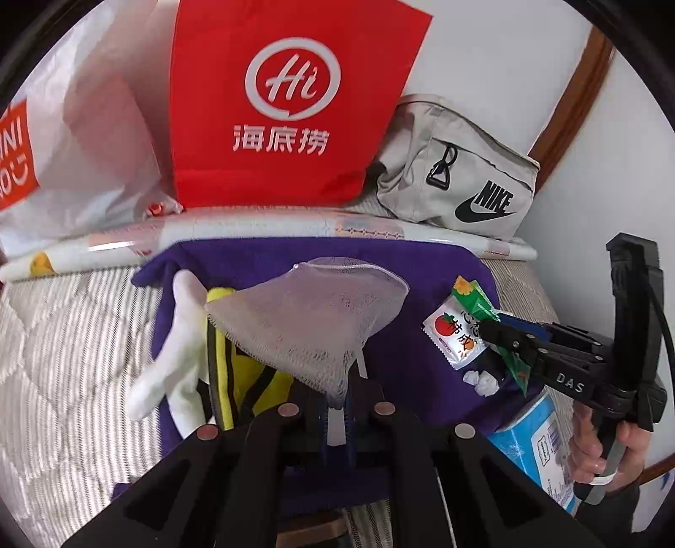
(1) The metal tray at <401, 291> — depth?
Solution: Not in view
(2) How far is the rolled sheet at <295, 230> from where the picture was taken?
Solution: 230 mm
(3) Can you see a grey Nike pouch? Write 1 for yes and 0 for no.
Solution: 1
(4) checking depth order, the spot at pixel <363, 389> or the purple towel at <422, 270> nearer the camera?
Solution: The spot at pixel <363, 389>
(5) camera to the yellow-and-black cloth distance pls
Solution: 123 mm
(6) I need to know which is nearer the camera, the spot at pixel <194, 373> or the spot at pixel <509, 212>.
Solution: The spot at pixel <194, 373>
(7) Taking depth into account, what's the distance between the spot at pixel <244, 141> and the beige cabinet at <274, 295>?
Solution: Beige cabinet not visible
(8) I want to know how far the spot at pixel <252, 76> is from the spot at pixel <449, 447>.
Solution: 270 mm
